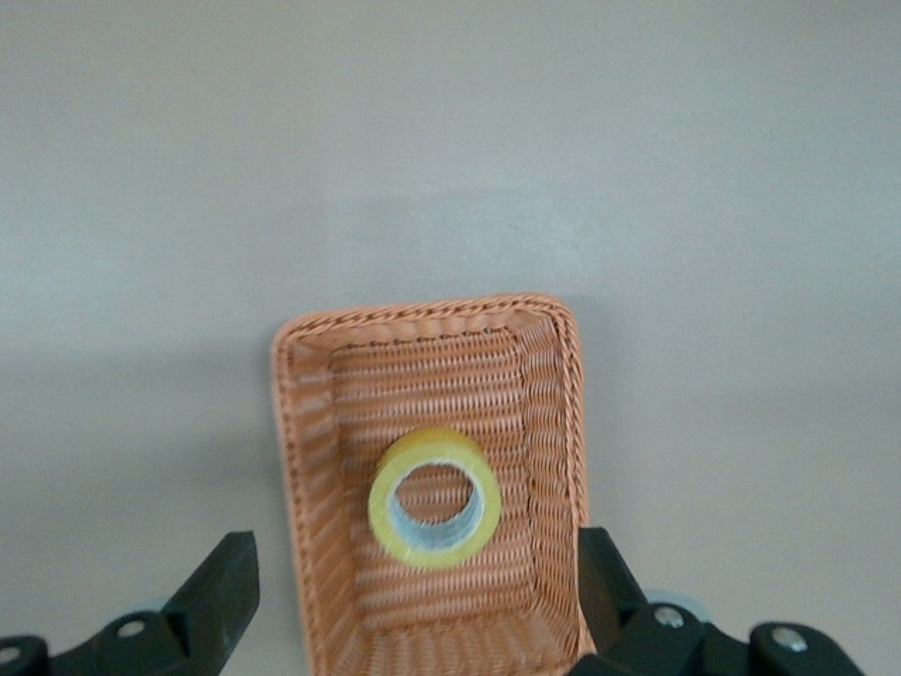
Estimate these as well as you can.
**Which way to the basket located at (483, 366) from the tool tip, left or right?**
right

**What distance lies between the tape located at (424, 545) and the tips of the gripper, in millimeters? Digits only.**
330

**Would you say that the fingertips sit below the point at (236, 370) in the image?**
yes

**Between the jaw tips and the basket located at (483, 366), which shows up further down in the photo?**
the jaw tips

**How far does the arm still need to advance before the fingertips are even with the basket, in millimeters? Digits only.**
333

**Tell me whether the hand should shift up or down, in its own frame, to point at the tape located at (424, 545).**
down

